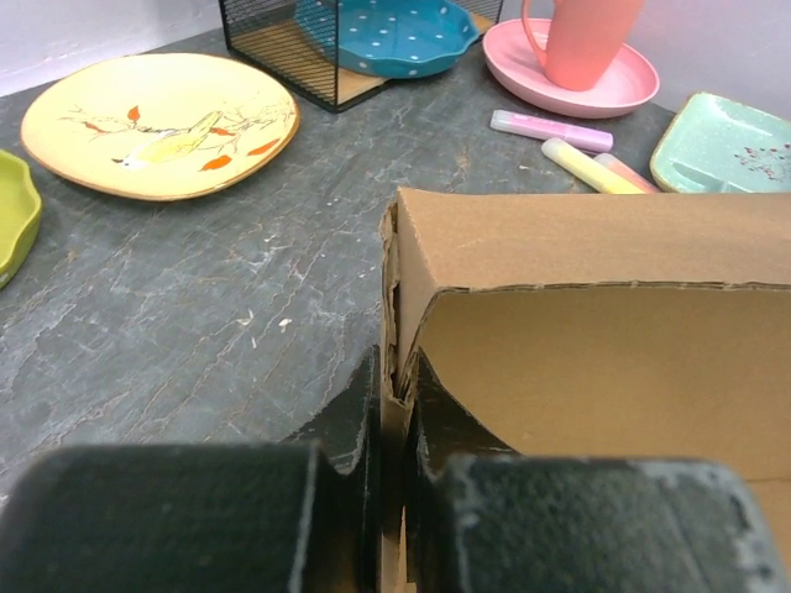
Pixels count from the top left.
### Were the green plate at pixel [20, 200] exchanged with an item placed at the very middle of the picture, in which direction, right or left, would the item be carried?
Left

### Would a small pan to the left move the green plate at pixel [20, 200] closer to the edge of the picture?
No

